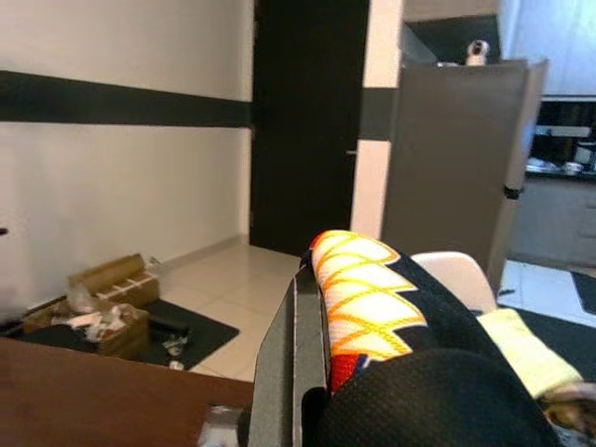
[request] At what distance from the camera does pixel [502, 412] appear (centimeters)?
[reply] Approx. 6.8 cm
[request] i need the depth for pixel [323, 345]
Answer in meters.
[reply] Approx. 0.073 m
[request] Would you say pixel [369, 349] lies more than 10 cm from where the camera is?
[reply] No
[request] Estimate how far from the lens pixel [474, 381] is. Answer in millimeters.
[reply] Approx. 70 mm
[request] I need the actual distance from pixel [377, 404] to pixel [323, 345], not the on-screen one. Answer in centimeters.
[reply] Approx. 1.4 cm
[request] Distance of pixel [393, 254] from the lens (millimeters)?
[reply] Approx. 95 mm
